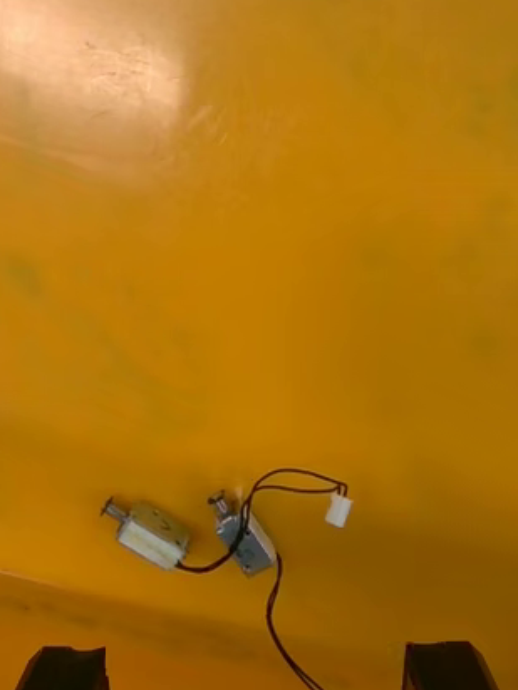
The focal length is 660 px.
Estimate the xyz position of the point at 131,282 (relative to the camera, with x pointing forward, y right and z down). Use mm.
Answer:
(190, -37, -18)

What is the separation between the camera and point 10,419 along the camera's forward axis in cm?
20.1

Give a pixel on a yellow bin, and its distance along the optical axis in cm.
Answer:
[381, 175], 18.3 cm

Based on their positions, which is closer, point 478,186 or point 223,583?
point 478,186

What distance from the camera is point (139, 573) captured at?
0.705ft

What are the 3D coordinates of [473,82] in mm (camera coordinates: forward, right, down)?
(177, 58, -70)

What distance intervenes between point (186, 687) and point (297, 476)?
2.81 inches

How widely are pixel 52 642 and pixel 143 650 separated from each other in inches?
1.09

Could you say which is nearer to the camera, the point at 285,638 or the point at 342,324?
the point at 342,324

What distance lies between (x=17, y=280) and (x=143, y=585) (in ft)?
0.348

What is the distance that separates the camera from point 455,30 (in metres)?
0.174

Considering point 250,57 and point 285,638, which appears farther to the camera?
point 285,638

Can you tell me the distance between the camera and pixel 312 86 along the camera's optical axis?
177 millimetres

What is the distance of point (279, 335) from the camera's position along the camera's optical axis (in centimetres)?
19.5

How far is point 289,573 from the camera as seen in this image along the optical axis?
21.5 centimetres

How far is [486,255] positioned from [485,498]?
77 millimetres

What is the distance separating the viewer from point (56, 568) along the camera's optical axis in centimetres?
21.5

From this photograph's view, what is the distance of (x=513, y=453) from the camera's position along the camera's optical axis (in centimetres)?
20.4
